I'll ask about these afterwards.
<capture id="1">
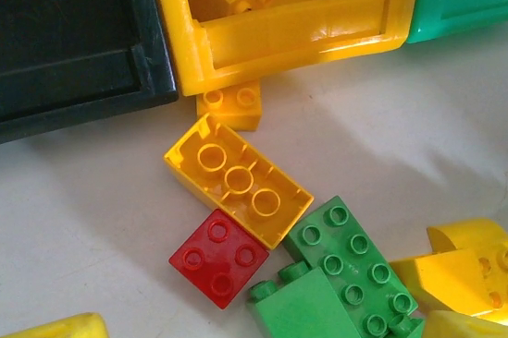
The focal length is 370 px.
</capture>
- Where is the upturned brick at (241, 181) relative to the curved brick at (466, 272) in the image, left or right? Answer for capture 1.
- Left
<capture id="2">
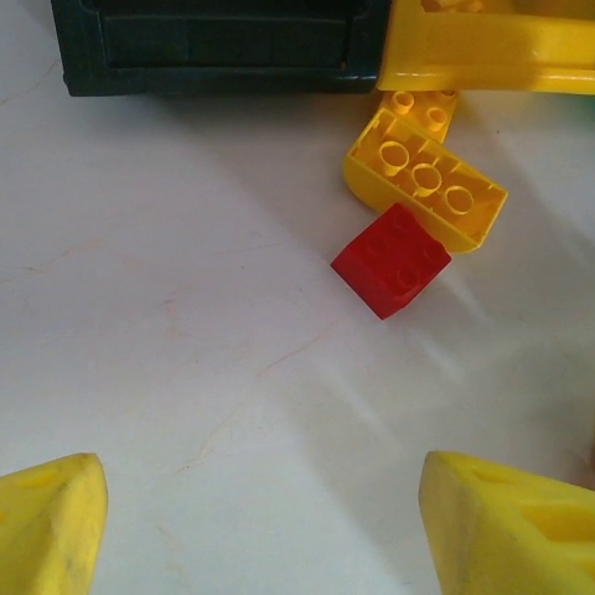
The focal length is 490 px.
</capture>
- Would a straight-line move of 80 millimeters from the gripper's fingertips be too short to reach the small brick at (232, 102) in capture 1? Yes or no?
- Yes
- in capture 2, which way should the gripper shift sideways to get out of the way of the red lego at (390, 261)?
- Left
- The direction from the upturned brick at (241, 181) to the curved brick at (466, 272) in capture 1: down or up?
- Down
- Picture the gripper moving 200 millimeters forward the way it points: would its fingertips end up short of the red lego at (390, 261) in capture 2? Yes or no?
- No
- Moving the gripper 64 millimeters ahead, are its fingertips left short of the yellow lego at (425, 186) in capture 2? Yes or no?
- Yes
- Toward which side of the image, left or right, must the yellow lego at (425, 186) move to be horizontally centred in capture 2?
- Left
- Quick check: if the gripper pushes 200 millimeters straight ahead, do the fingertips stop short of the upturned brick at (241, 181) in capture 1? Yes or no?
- No
